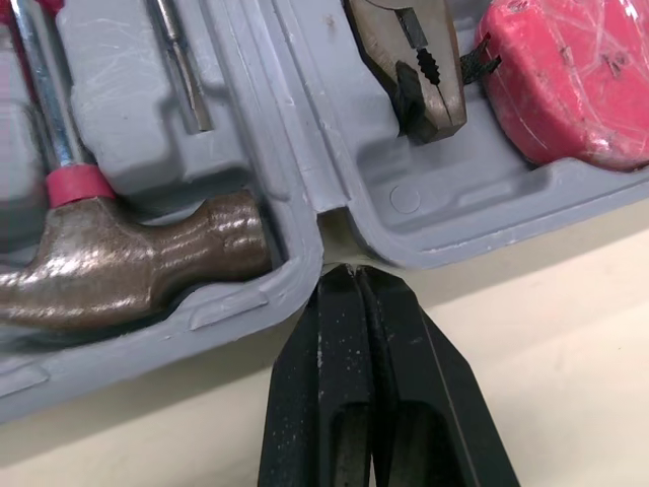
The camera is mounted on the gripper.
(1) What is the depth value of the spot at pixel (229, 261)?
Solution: 8.7 cm
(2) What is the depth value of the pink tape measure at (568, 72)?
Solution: 10.3 cm
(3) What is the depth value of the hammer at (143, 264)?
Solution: 8.3 cm
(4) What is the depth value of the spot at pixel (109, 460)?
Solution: 9.5 cm
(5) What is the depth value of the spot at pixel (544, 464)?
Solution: 10.7 cm
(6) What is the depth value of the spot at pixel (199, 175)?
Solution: 9.4 cm
